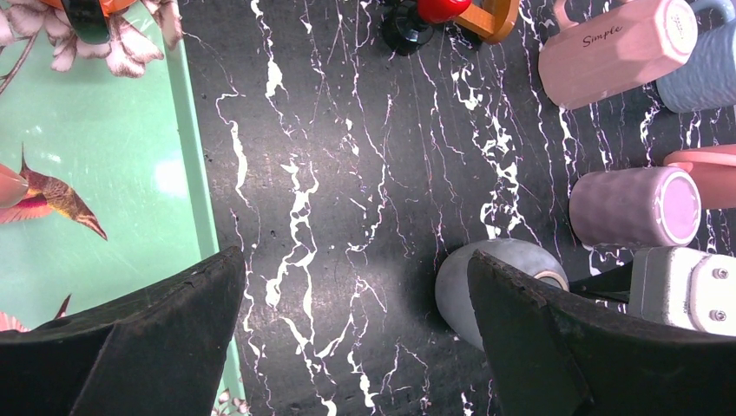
> Distance from the end of the fingers to the mug at <609, 54>, please. Answer in cm. Leave out the unit.
33.9
> The green tray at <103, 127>, relative to the gripper: left side or right side?
left
> From where this photo was taken, how far away is the green tray (cm)? Leave out the unit.
23.4
